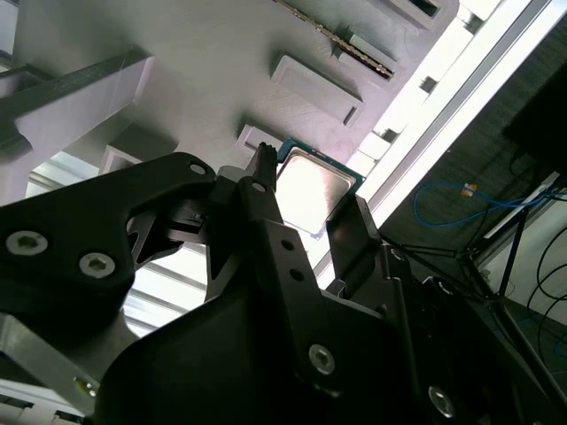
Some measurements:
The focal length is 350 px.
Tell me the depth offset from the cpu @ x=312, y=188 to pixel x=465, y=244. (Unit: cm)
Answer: 120.1
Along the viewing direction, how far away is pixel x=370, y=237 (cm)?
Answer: 12.8
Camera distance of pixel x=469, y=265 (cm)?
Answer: 117.6
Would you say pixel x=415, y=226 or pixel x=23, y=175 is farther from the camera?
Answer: pixel x=415, y=226
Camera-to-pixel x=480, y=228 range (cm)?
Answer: 130.1
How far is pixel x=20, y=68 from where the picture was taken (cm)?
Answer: 21.0
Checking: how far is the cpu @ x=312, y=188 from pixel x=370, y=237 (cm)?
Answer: 3.7
